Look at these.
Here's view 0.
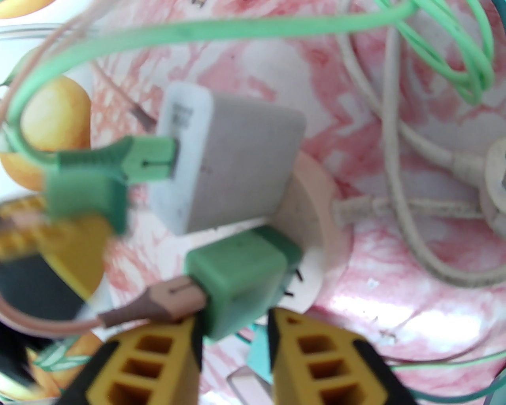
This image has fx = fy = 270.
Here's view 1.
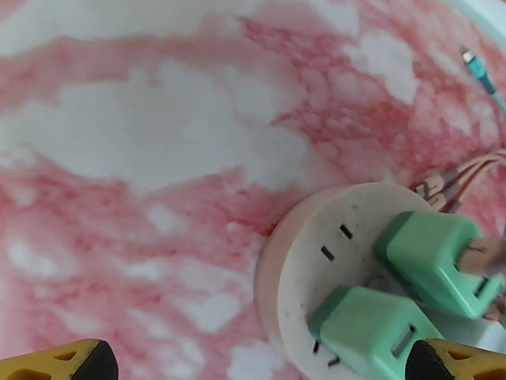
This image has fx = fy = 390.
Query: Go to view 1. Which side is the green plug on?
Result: right
